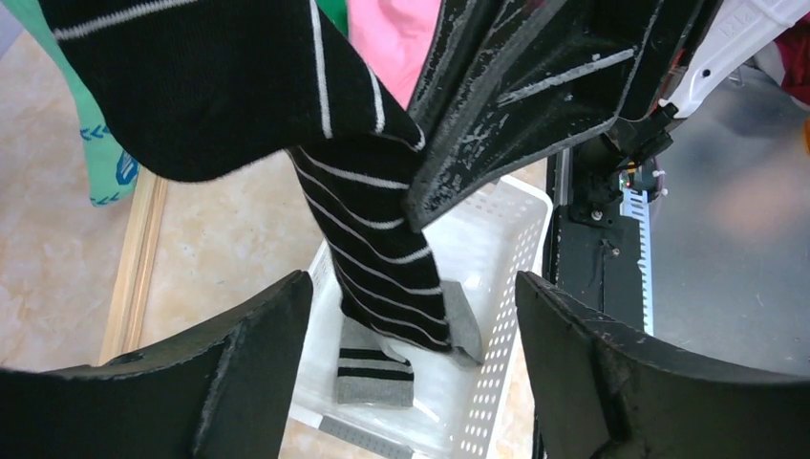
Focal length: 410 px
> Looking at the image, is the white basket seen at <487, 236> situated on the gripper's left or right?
Right
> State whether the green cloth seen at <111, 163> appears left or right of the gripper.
Left
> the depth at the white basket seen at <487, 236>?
Roughly 51.3 cm
